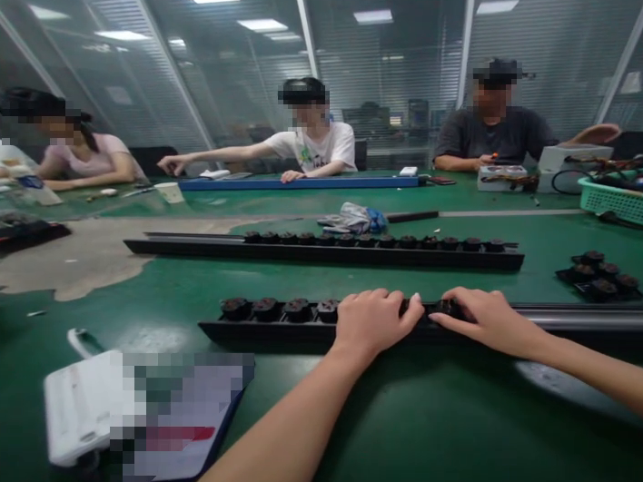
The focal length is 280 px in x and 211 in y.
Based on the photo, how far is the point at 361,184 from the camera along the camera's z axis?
1238mm

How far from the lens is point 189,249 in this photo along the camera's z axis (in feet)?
2.486

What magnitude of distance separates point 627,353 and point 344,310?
0.374 m

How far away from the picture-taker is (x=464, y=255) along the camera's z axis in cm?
50.3

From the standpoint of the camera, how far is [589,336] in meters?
0.273

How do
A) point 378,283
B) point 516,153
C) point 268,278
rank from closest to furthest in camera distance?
point 378,283 < point 268,278 < point 516,153

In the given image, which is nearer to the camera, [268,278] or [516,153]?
[268,278]

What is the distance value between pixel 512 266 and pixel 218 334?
19.98 inches

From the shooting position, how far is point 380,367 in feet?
1.000

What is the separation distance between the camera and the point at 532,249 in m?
0.535

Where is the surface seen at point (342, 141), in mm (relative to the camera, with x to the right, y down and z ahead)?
(134, -688, 1662)

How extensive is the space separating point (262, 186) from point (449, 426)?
1354mm

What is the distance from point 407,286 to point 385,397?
0.258 meters

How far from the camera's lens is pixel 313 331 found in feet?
1.182

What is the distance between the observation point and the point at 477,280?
463 millimetres

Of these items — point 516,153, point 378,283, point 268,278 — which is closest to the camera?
point 378,283

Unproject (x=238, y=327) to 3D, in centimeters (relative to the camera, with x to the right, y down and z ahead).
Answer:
(-10.8, 15.5, 39.3)

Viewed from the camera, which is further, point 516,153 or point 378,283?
point 516,153

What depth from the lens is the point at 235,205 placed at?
1547 millimetres

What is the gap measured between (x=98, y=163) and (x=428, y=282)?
211.4cm

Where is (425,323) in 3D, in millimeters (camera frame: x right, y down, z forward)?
(126, 133, 316)

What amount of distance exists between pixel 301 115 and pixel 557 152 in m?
1.186
